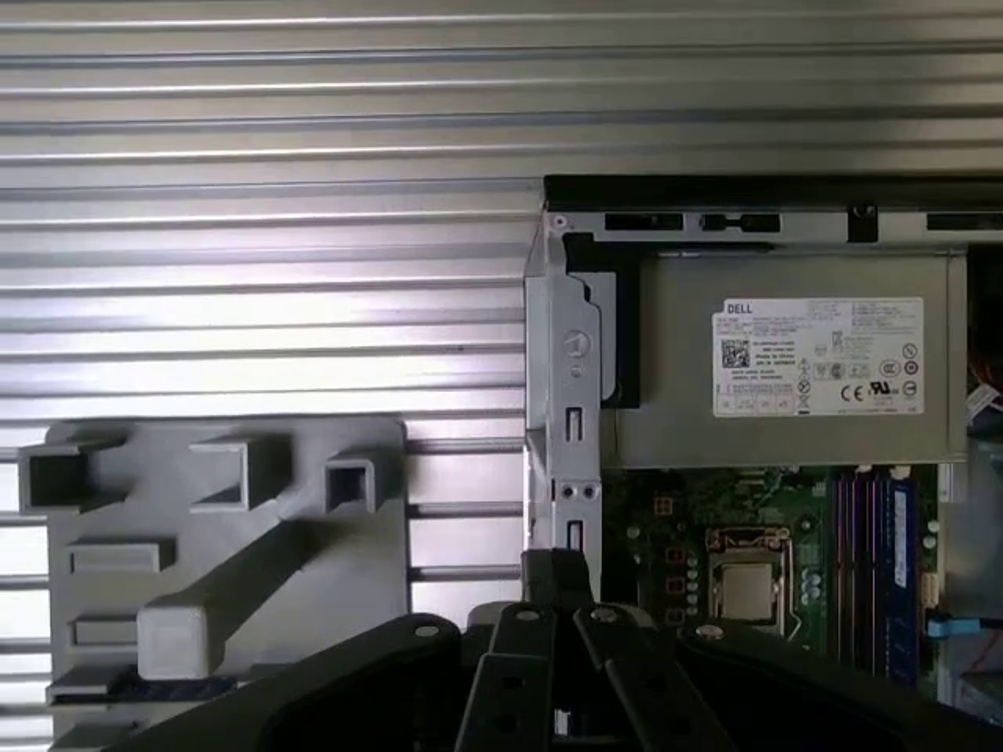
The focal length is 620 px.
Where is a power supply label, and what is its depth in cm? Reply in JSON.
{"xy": [817, 356], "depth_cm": 22.3}
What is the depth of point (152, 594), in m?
0.371
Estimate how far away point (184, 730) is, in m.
0.078
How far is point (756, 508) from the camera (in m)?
0.369
